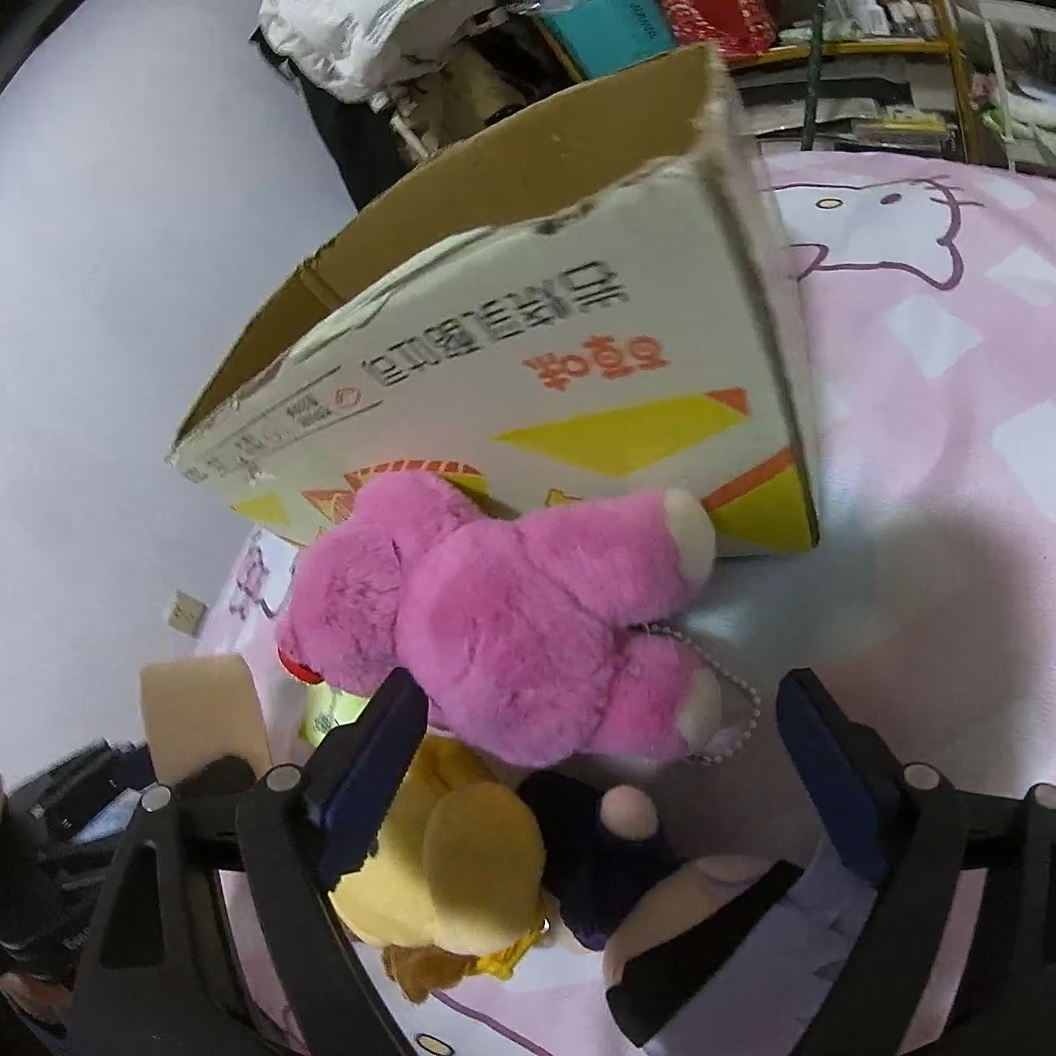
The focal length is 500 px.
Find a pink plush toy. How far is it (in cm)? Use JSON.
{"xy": [512, 621], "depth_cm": 9.6}
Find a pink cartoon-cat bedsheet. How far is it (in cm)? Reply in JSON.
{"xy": [1026, 595], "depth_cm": 9.8}
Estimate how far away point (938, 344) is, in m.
0.142
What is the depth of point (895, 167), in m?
0.204
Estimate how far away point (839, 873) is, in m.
0.069
